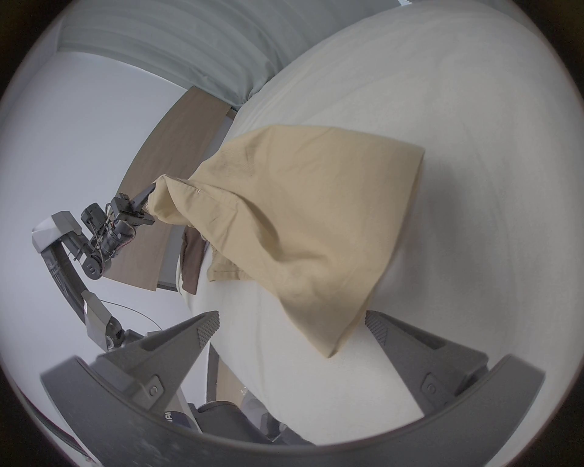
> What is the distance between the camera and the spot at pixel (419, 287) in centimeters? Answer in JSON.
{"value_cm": 9.0}
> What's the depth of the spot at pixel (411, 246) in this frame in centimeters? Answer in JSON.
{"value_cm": 10.3}
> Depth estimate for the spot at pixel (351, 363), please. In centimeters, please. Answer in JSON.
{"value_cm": 10.3}
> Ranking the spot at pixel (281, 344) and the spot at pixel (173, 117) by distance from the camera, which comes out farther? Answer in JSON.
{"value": "spot at pixel (173, 117)"}
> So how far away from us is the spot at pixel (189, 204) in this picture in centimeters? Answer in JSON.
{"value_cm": 21.8}
